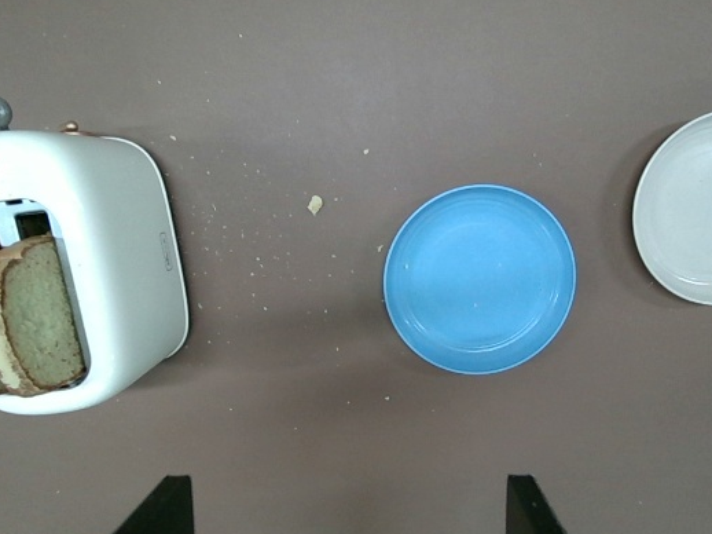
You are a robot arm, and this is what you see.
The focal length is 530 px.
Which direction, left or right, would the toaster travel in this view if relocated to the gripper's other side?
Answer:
Right
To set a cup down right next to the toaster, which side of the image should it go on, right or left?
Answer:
Left
